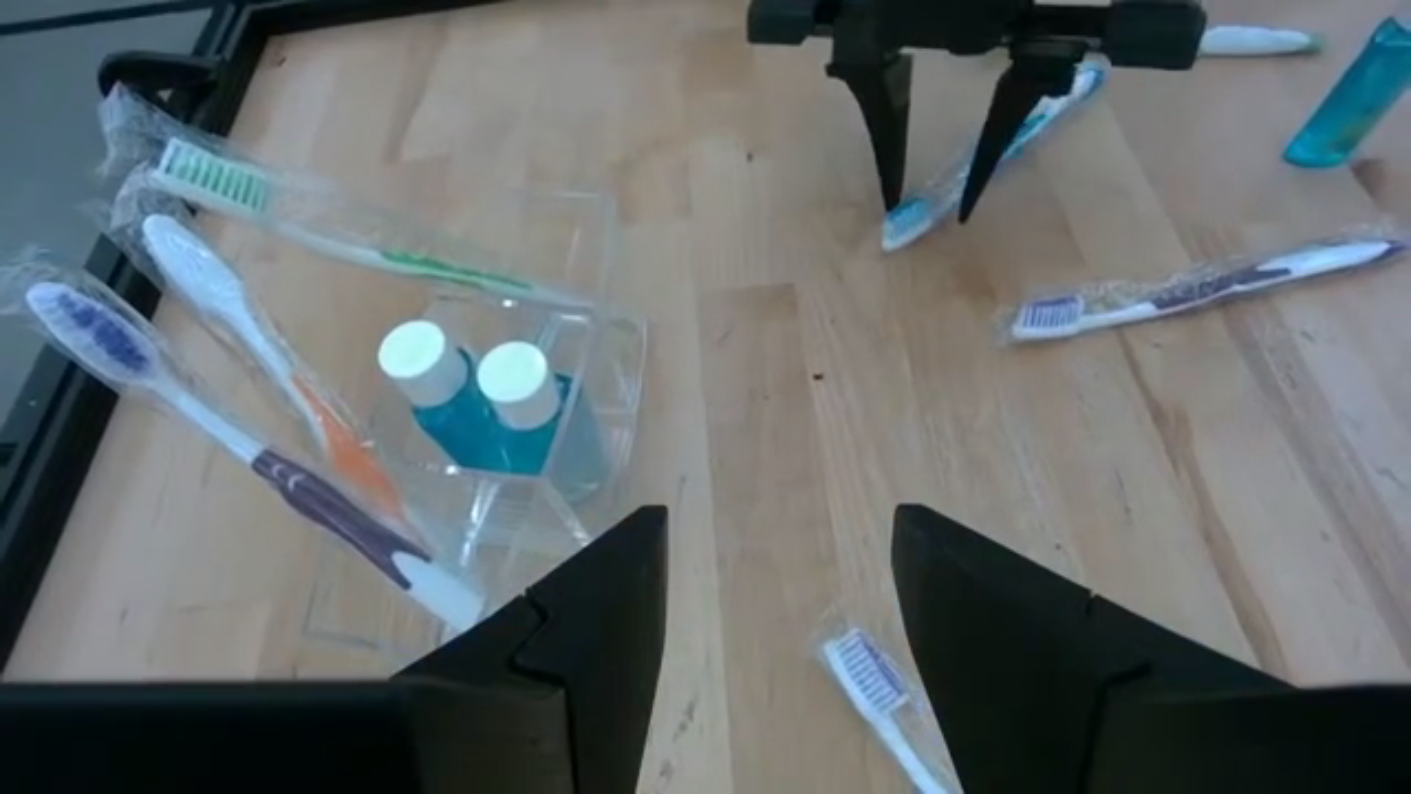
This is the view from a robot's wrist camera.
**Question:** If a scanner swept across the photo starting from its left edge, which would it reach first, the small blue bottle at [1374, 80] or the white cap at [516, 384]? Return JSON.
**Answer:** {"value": "the white cap"}

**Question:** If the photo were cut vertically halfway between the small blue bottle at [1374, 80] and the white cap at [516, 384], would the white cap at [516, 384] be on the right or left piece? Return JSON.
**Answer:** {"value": "left"}

